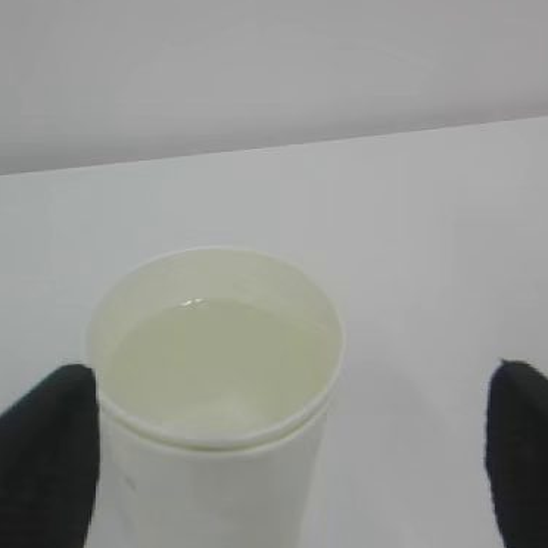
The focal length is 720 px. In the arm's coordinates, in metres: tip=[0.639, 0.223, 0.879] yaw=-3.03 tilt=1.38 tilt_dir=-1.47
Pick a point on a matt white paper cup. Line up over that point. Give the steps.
Matt white paper cup: pixel (212, 507)
Where the gripper would land: below the image
Gap right in the image ≈ -0.015 m
Gap up in the image ≈ 0.029 m
Image right, in the arm's axes = (cos(yaw), sin(yaw)) = (cos(-3.03), sin(-3.03)) = (-0.994, -0.111)
Image up, in the arm's axes = (-sin(yaw), cos(yaw)) = (0.111, -0.994)
Move = gap right × image right + gap up × image up = -0.015 × (-0.994, -0.111) + 0.029 × (0.111, -0.994) = (0.018, -0.027) m
New position = tip + move = (0.639, 0.223) + (0.018, -0.027) = (0.657, 0.196) m
Distance to move = √(0.018² + (-0.027)²) = 0.032 m
Already lined up (within 0.02 m)? 0.032 ≥ 0.02, so no
